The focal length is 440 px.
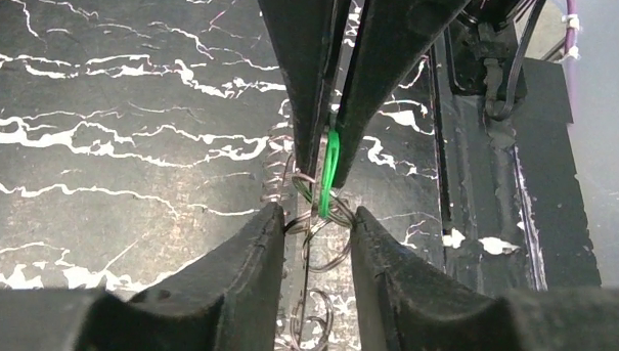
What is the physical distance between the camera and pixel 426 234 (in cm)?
32.4

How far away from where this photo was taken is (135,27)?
1.133 feet

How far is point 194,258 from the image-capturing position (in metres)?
0.291

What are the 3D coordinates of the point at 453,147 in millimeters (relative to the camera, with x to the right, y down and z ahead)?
(118, -23, 357)

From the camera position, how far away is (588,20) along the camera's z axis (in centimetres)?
43.8

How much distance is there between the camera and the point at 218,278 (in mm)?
84

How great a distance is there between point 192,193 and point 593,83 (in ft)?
1.241

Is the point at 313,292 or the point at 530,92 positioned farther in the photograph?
the point at 530,92

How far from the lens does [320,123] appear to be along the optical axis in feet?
0.392

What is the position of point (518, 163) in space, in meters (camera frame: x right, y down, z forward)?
(0.172, -0.010, 0.359)

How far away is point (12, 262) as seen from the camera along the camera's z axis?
27.3 cm

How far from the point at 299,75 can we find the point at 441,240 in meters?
0.252

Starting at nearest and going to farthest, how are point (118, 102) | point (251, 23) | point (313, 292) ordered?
1. point (313, 292)
2. point (118, 102)
3. point (251, 23)

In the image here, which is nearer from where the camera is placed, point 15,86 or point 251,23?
point 15,86

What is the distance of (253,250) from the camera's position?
0.100m

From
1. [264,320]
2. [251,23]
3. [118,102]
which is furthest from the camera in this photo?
[251,23]

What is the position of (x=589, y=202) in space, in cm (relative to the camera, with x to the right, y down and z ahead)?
(23.2, 2.2, 35.7)

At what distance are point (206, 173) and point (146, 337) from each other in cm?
27.5

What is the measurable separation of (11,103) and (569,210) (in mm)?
426

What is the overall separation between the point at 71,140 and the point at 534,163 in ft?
1.166

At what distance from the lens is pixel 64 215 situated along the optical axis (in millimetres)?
287

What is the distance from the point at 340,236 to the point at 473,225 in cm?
10.6
